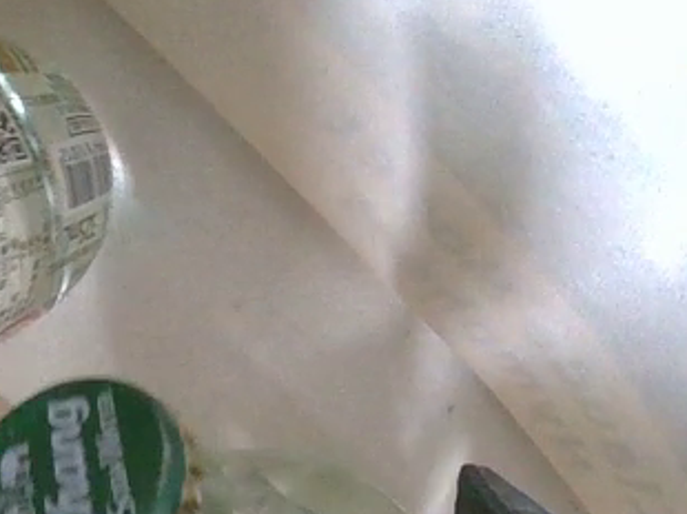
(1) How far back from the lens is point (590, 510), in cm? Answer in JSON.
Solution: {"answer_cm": 20.3}
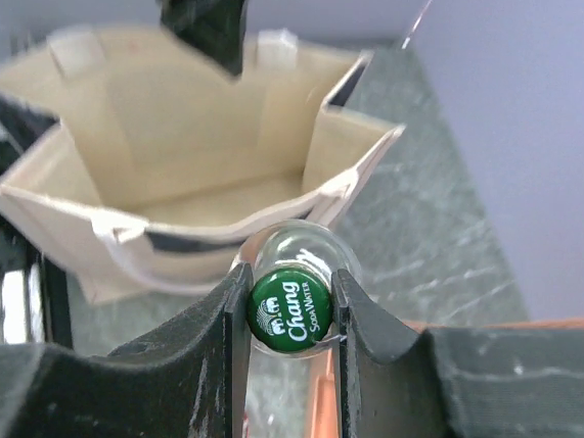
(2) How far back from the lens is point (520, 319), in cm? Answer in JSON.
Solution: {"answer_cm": 67.3}
